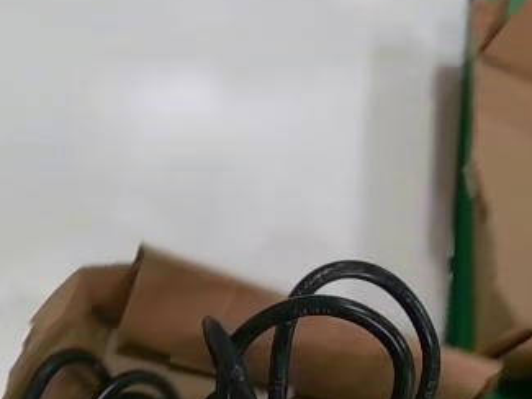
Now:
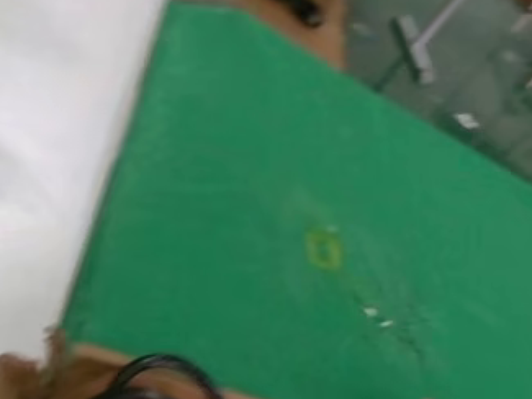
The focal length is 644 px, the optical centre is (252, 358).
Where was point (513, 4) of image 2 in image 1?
out of view
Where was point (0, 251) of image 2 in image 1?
out of view
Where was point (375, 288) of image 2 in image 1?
out of view
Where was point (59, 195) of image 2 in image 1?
out of view
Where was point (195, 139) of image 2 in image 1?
out of view
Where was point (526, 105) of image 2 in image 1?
out of view
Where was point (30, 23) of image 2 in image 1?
out of view
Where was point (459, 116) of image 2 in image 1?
out of view
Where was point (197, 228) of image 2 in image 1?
out of view
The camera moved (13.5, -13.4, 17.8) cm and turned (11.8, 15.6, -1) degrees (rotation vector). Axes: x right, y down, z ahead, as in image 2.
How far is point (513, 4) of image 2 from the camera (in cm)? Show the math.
Match in image 1: out of view, so can't triangulate
Estimated depth ~ 439.7 cm
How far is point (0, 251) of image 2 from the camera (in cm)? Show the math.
Match in image 1: out of view, so can't triangulate
Estimated depth ~ 36.9 cm
